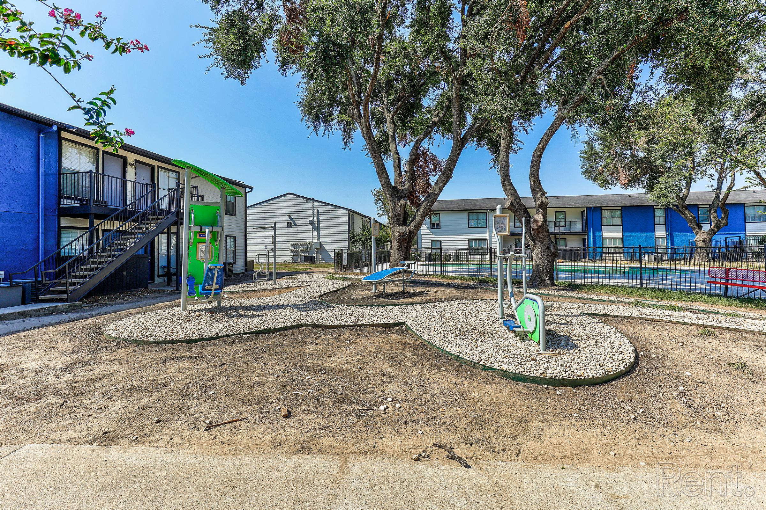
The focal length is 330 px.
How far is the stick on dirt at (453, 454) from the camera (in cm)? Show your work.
Endpoints: (437, 442), (468, 468)
Physical size ~ 30.3 cm
Size in pixels = sqrt((468 - 437)**2 + (468 - 442)**2) = 40 px
Distance from the camera = focal length * physical size / size in pixels = 330 * 30.3 / 40 = 250.0 cm
